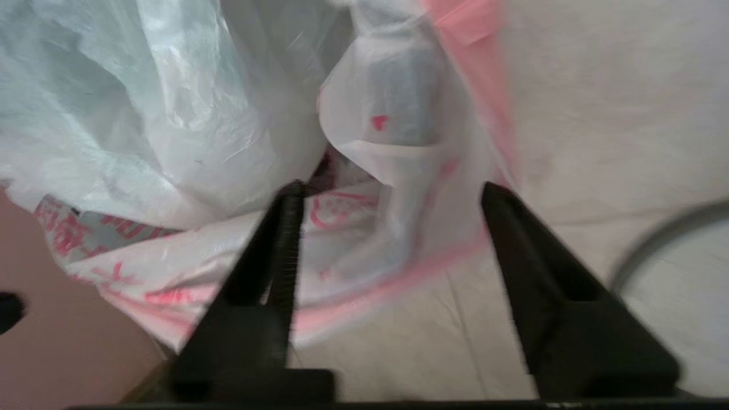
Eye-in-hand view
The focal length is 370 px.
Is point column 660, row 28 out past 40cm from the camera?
No
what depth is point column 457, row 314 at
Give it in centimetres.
46cm
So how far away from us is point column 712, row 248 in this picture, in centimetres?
32cm
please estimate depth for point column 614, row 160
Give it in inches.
13in
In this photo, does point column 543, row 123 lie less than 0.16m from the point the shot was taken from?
No
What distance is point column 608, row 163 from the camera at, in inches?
13in
